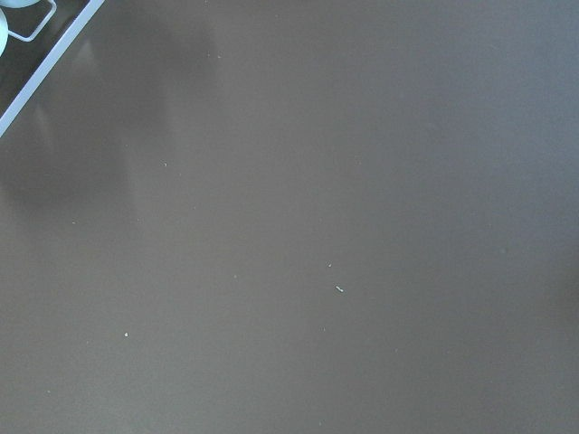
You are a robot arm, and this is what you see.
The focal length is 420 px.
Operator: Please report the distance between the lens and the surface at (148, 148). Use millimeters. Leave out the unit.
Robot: 394
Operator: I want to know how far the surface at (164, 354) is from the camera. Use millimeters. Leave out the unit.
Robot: 402
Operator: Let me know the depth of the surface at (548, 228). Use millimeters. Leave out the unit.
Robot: 394
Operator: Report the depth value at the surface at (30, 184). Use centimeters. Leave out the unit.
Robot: 39.7
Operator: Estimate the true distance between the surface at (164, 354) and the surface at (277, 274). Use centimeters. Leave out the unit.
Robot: 13.3
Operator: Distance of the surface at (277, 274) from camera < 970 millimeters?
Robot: yep
